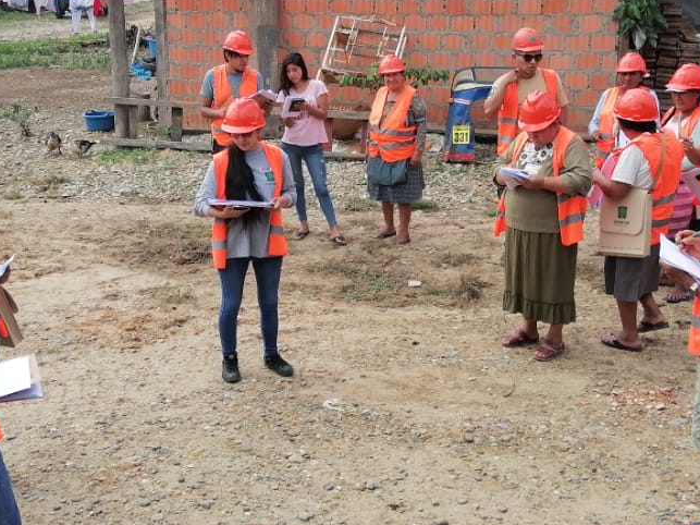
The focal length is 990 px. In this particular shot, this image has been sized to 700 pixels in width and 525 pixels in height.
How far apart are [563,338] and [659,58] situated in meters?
7.37

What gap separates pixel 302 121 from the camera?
8.44 meters

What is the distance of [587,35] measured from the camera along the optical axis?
11399 millimetres

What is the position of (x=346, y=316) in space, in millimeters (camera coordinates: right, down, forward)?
(-25, 377, 7010)

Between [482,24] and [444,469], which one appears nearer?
[444,469]

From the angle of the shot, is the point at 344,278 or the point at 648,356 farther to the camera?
the point at 344,278

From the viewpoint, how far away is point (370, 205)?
9.91m

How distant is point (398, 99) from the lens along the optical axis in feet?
27.1

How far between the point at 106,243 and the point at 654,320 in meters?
4.69

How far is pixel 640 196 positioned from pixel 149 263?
13.5 ft

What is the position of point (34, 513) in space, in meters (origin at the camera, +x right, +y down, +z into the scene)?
(-1.43, 1.13, 4.47)

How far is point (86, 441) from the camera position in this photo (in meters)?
5.15

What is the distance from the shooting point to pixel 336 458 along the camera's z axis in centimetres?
495

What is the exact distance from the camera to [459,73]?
459 inches

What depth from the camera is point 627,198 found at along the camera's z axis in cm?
592

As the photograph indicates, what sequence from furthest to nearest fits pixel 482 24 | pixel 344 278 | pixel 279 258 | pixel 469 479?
pixel 482 24
pixel 344 278
pixel 279 258
pixel 469 479

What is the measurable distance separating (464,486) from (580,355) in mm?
1864

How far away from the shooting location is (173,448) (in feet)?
16.6

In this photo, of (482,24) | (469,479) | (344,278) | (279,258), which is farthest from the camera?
(482,24)

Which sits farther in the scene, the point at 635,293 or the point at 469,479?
the point at 635,293

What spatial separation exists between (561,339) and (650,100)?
1.53 meters

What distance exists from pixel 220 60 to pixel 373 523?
908cm

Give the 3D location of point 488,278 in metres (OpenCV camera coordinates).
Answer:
(1.07, 0.12, 7.77)
